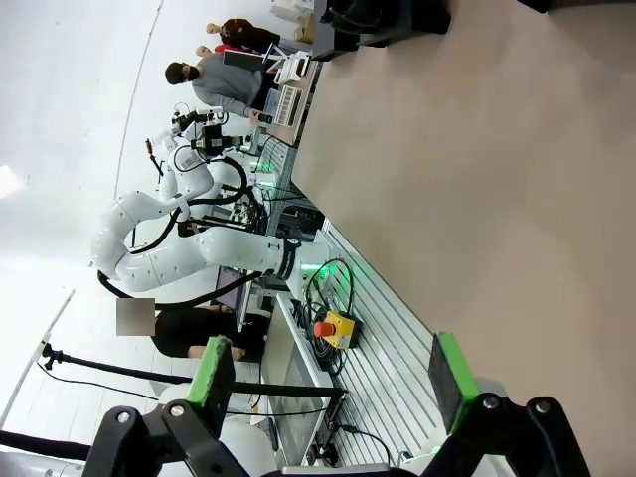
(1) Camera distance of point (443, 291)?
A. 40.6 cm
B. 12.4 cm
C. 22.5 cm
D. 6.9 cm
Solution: A. 40.6 cm
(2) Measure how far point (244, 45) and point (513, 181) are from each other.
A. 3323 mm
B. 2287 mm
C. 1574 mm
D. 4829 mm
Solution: D. 4829 mm
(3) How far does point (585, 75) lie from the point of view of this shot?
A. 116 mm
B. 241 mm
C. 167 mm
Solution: B. 241 mm
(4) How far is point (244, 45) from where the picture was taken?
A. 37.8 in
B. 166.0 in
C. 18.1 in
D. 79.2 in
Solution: B. 166.0 in
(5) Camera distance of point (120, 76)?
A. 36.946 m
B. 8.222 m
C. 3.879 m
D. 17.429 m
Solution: C. 3.879 m
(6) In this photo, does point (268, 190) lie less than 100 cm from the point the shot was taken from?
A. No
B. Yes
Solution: A. No
